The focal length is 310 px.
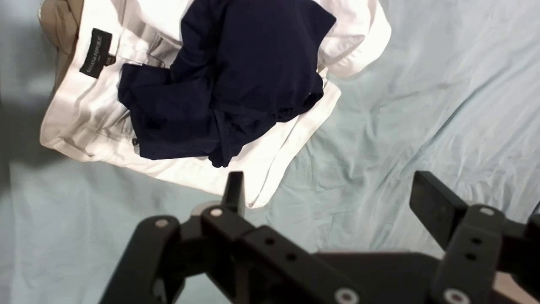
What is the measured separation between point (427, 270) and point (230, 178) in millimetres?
88

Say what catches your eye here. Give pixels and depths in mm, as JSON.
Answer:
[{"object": "blue garment", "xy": [257, 63], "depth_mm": 321}]

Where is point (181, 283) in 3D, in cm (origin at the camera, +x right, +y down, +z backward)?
(-3.3, 4.8, -11.3)

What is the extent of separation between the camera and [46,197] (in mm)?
461

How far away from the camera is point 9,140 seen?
407 mm

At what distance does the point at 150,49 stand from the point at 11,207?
0.309m

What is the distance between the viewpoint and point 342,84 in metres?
0.571

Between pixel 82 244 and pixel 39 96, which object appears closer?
pixel 39 96

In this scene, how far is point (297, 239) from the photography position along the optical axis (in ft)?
2.348

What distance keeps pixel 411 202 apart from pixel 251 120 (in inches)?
9.53

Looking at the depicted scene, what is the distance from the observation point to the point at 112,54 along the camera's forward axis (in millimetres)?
380

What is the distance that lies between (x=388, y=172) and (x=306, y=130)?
278 millimetres

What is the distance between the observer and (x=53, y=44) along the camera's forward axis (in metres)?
0.377

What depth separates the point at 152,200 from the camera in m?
0.531

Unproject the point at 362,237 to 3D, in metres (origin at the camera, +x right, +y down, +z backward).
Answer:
(0.236, 0.218, -0.807)

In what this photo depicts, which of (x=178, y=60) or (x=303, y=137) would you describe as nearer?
(x=178, y=60)

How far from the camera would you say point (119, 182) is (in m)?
0.495

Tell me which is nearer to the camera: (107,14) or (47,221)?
(107,14)
